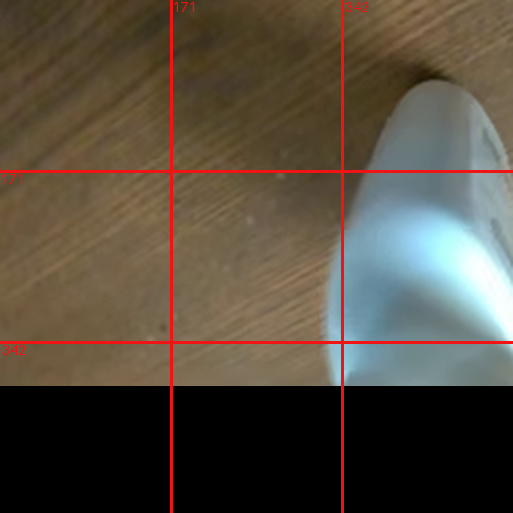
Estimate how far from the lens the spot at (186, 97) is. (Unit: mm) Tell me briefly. That's 202 millimetres.
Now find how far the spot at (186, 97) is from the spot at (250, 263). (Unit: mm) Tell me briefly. That's roughly 52 millimetres.
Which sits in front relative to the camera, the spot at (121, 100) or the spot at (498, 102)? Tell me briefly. The closer one is the spot at (498, 102).
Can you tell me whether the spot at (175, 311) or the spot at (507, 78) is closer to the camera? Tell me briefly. The spot at (507, 78) is the nearer one.
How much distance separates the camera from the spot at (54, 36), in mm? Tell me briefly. Roughly 206 millimetres.
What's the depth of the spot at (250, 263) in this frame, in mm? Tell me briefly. About 215 millimetres.
